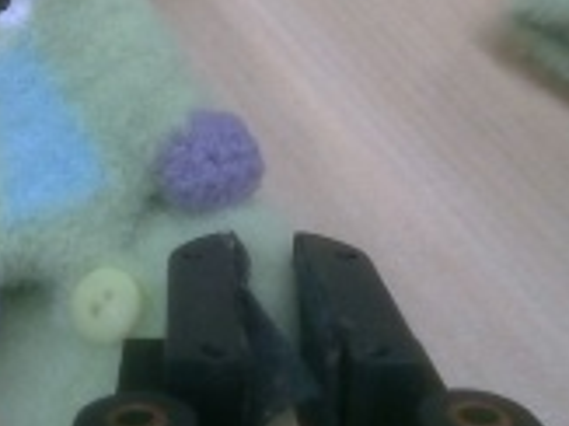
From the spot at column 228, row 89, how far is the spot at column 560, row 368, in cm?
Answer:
roughly 7.9 centimetres
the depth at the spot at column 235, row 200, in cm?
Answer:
roughly 10.9 centimetres
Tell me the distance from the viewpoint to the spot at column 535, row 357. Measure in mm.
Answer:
roughly 133 millimetres
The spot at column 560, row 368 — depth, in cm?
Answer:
roughly 13.2 centimetres
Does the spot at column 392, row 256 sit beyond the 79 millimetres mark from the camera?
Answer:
yes
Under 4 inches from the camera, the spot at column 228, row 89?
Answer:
no
